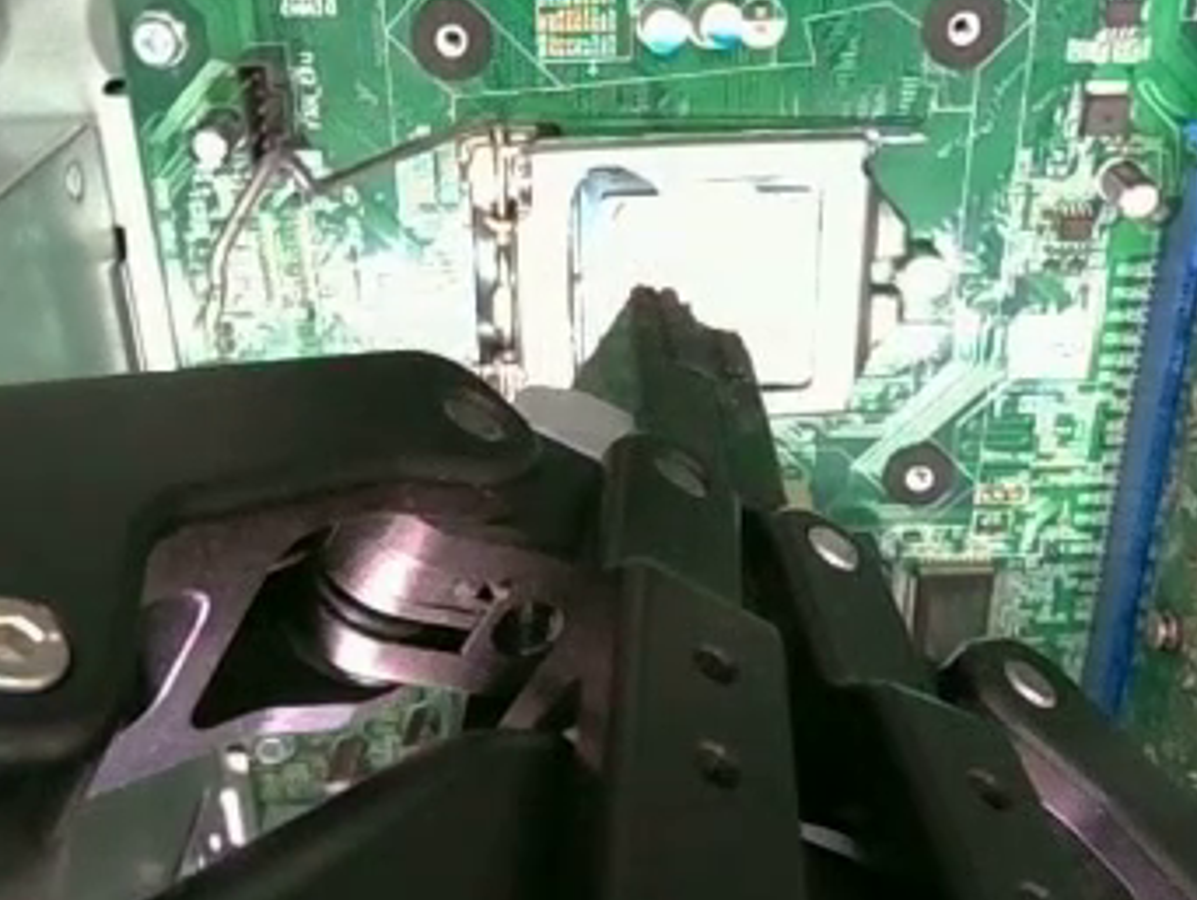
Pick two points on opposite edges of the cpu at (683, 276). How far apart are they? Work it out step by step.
Physical size ~ 5.4 cm
Opposite edges: (519, 276), (866, 276)
Size in pixels = 866 - 519 = 347 px
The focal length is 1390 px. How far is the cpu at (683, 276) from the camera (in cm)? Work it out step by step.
Depth = focal length * physical size / size in pixels = 1390 * 5.4 / 347 = 21.6 cm
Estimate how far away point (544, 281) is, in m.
0.219
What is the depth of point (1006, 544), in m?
0.246
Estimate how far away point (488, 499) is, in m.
0.113
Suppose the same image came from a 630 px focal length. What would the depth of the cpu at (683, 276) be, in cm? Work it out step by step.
Depth = focal length * physical size / size in pixels = 630 * 5.4 / 347 = 9.8 cm
